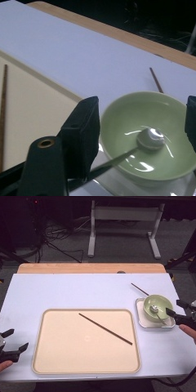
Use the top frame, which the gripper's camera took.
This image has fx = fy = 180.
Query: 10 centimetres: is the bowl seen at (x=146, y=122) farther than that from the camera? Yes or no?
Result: yes
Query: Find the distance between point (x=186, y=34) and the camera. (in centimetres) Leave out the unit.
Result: 175.6
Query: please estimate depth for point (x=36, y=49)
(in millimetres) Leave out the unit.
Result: 444
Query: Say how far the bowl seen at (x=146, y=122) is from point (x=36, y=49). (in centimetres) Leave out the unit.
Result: 32.3
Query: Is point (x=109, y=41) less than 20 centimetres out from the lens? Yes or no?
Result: no
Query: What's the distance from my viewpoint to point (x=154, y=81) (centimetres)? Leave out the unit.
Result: 35.5
